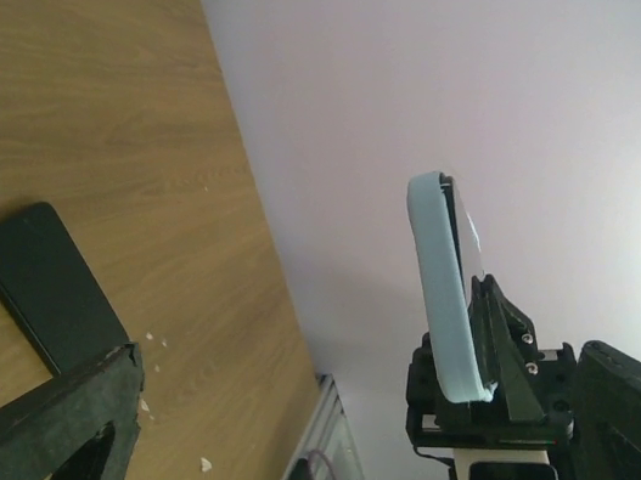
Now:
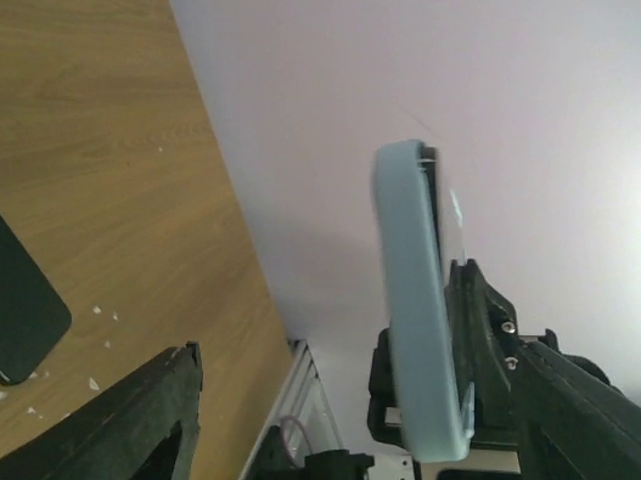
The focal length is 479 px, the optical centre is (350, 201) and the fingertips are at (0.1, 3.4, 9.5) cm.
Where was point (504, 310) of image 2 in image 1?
[522, 323]
